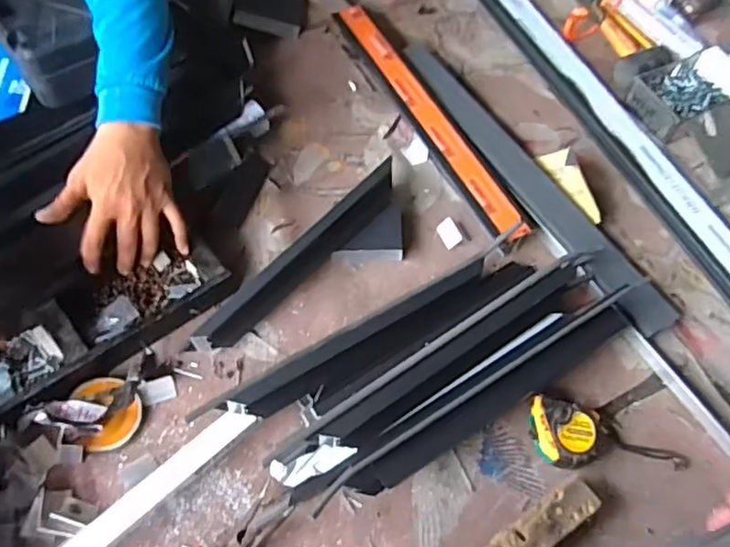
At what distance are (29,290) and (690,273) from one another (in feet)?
2.60

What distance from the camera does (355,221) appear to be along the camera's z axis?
78.2 cm

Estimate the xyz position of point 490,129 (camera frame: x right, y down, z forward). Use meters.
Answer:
(0.174, -0.198, 0.877)

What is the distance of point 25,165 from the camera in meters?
0.80

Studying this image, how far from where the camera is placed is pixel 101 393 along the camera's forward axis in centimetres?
65.8

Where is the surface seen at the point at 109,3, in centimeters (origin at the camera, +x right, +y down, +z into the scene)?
(-27.2, -28.7, 67.6)

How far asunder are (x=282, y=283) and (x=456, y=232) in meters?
0.23

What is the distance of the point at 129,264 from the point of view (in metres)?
0.71

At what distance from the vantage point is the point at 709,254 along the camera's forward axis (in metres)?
0.79

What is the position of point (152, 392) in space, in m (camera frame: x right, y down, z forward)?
(-0.234, 0.131, 0.682)

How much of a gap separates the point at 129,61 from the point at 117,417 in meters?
0.38

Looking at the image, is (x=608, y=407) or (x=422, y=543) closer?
(x=422, y=543)

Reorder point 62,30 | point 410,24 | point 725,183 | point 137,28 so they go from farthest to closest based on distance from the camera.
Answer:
point 410,24
point 725,183
point 62,30
point 137,28

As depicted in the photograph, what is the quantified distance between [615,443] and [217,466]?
427 millimetres

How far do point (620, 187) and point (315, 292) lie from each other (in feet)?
1.45

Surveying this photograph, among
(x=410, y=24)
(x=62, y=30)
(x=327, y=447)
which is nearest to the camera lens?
(x=327, y=447)

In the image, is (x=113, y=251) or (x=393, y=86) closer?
(x=113, y=251)

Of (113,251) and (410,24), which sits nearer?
(113,251)

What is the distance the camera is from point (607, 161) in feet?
2.86

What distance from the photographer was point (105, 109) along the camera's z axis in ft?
2.22

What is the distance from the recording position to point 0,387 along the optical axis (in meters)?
0.67

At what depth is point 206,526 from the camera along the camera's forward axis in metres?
0.62

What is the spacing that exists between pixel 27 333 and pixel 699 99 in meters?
0.93
